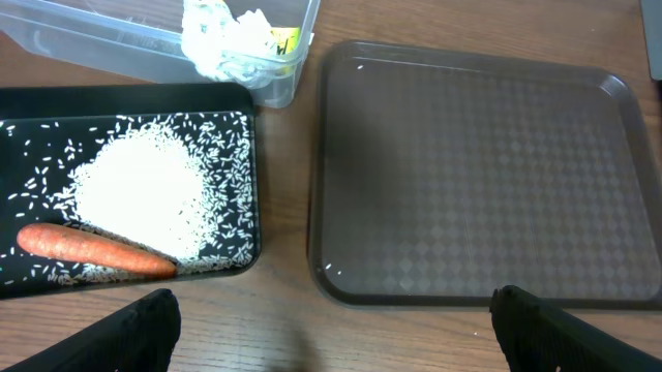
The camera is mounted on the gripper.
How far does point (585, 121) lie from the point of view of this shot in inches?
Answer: approximately 16.4 in
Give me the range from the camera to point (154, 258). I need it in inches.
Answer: approximately 11.7 in
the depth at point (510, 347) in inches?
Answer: approximately 3.5 in
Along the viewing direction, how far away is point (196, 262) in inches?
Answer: approximately 12.3 in
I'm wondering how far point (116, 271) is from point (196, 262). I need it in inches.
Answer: approximately 2.7 in
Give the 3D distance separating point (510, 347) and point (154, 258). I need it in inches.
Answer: approximately 11.6 in
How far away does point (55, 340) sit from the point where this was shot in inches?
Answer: approximately 11.2 in
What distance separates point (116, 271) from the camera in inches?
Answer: approximately 11.9 in
